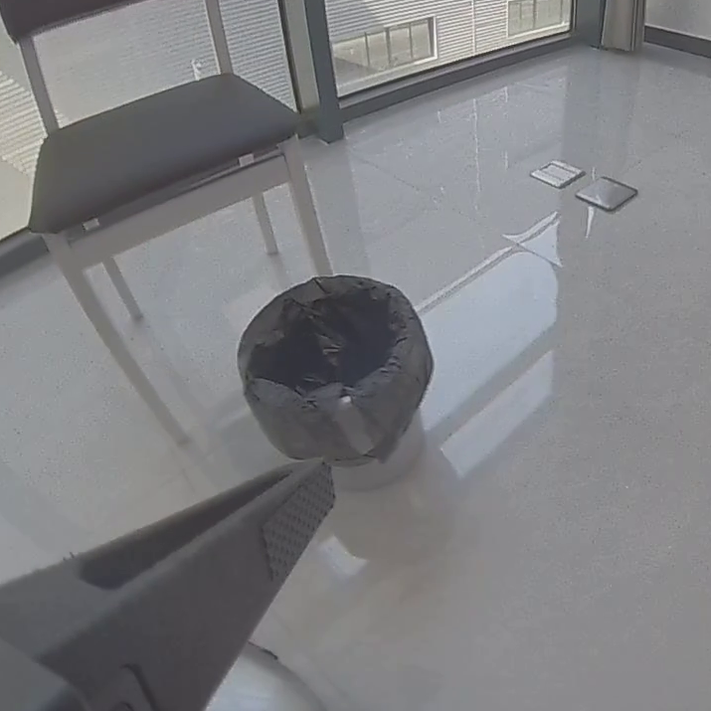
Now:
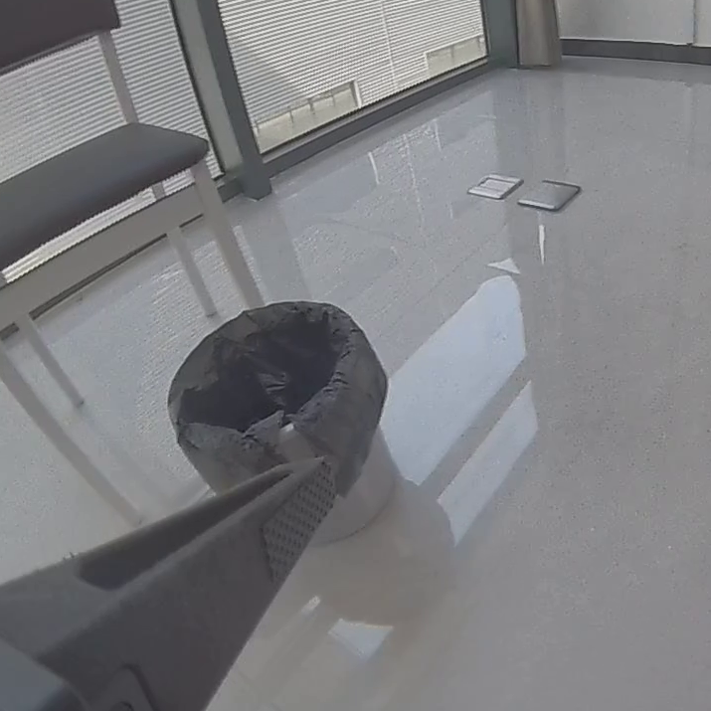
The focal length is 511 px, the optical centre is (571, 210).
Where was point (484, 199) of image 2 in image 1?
[544, 185]
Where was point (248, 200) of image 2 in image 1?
[319, 141]
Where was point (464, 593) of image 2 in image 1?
[464, 556]
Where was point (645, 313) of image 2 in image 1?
[674, 332]
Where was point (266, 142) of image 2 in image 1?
[343, 85]
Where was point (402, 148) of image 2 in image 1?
[472, 113]
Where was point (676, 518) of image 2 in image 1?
[659, 530]
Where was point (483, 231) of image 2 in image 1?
[536, 217]
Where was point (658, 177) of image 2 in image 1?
out of view
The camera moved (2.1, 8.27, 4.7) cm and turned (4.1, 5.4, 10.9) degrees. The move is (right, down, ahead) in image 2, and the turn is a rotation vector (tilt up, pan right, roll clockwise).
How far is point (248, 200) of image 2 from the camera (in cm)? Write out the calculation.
Same point in image 1: (319, 141)
Lens distortion: too large to triangulate
Estimated depth ≈ 140.9 cm
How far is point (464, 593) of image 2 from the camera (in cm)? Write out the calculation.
Same point in image 1: (464, 556)
Lens distortion: too large to triangulate
Estimated depth ≈ 49.3 cm
